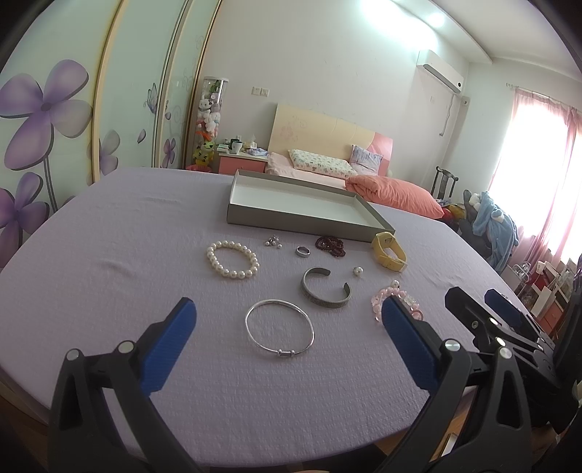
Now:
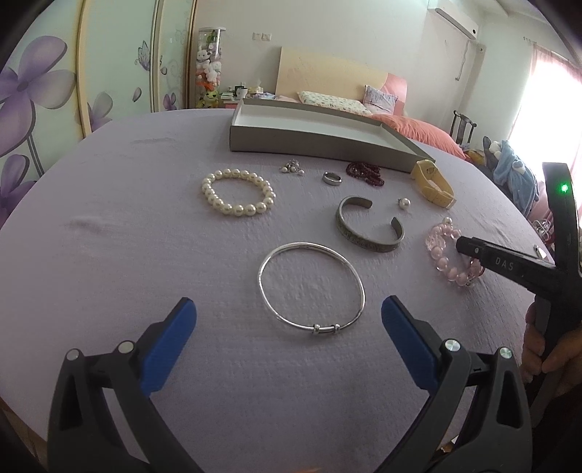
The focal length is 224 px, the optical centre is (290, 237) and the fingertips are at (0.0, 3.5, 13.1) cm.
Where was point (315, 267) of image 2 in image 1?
[282, 317]
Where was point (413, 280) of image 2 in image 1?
[354, 328]
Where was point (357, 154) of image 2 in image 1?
[326, 229]
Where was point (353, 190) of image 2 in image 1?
[317, 261]
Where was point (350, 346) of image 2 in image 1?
[300, 365]
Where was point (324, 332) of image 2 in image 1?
[284, 355]
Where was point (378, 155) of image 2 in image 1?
[344, 230]
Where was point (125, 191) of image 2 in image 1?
[146, 247]
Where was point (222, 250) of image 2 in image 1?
[222, 301]
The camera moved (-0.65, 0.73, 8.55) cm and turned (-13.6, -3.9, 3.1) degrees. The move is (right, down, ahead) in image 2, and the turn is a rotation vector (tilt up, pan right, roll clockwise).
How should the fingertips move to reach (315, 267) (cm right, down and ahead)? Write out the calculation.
Same point in image 1: (282, 317)
Lens distortion: small
Corrected for the turn = (282, 317) rotated by (13.6, 3.9, -3.1) degrees = (300, 261)
Parallax in x = 300 - 315 = -15 px
Pixels from centre = 300 - 290 = 10 px
Depth = (focal length * move right - pixels from centre * move ahead) / parallax = (224 * (-0.65) - 10 * 8.55) / (-15) = (-145.6 - 85.5) / (-15) = -231.1 / (-15) = 15.4 cm
Right of the camera = (x - centre x) * depth / focal length = (315 - 290) * 15.4 / 224 = 1.7 cm
Down from the camera = (y - centre y) * depth / focal length = (267 - 237) * 15.4 / 224 = 2.1 cm
From the fingertips = (right, down, depth) - fingertips = (1.7, 2.1, 15.4) - (0.0, 3.5, 13.1) = (1.7, -1.4, 2.3) cm
Between the fingers? no
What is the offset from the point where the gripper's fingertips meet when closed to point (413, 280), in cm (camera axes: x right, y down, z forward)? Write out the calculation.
Same point in image 1: (354, 328)
Lens distortion: too large to triangulate
Depth by eye ~ 15.9 cm
Right of the camera ~ 9.9 cm
Down from the camera ~ 3.5 cm
From the fingertips = (right, down, depth) - fingertips = (9.9, 3.5, 15.9) - (0.0, 3.5, 13.1) = (9.9, 0.0, 2.8) cm
Between the fingers? no
